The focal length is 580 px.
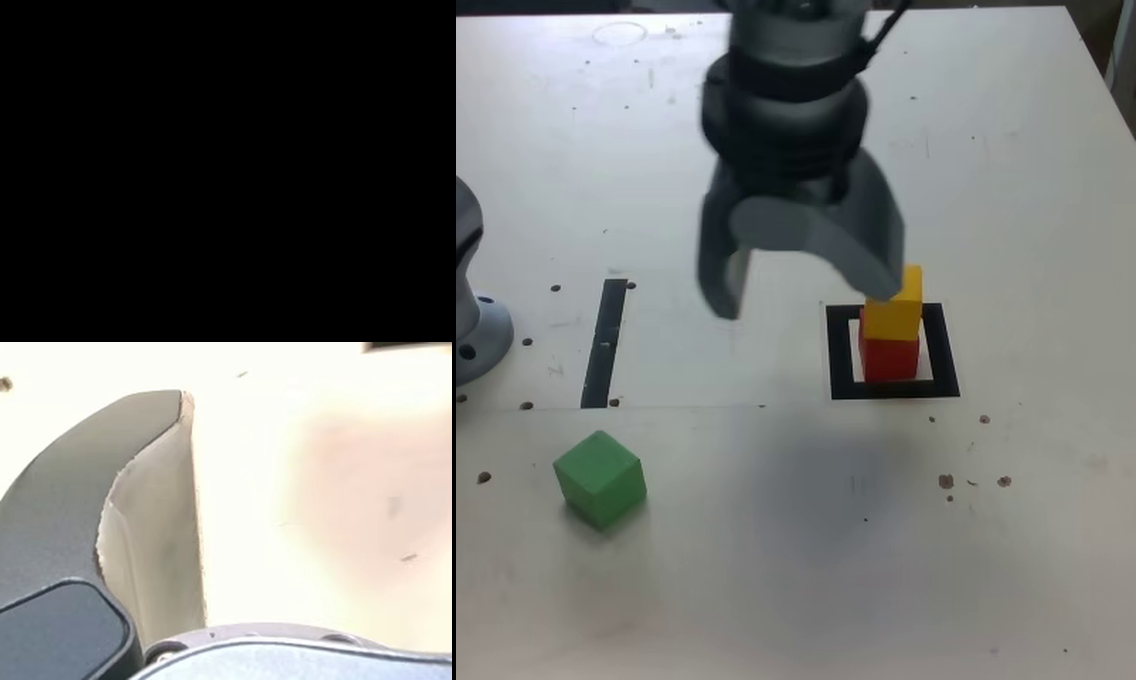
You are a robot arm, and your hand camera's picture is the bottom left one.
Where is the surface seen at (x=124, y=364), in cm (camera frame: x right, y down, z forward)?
(-4.5, -6.5, 25.0)

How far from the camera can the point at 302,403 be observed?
0.252 m

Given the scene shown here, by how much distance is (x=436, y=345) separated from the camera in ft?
0.764

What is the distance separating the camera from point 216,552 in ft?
0.991

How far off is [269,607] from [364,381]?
0.134 metres

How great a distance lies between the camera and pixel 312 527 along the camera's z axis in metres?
0.287

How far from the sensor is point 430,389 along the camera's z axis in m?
0.243

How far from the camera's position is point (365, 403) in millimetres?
249

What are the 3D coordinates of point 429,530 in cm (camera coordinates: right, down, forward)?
(9.5, 0.8, 28.1)

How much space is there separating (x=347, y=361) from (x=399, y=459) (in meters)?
0.052

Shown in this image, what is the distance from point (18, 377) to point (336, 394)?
145mm

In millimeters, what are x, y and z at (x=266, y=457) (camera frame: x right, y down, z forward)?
(19, -25, 269)

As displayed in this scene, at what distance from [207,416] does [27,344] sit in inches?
3.47

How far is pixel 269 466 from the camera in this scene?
0.271m

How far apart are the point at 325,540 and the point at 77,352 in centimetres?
14.9

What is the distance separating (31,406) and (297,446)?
12.7 centimetres

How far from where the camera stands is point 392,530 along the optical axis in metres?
0.283

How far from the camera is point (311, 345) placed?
23.8cm
